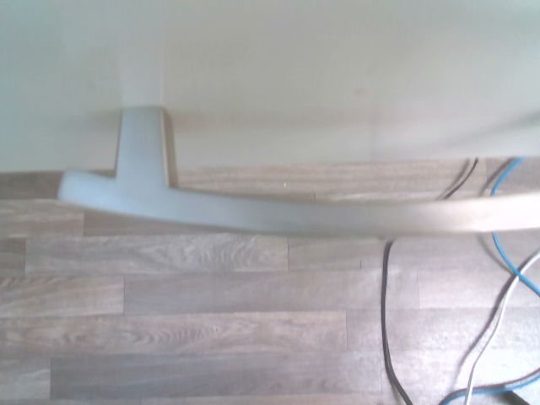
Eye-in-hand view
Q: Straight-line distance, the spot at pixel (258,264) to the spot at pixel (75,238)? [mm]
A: 312 millimeters
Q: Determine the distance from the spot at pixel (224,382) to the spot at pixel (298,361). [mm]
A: 126 millimeters
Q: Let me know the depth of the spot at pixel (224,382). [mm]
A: 845 millimeters
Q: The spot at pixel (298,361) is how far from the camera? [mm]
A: 849 millimeters
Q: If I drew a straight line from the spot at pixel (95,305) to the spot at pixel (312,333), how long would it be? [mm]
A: 364 millimeters
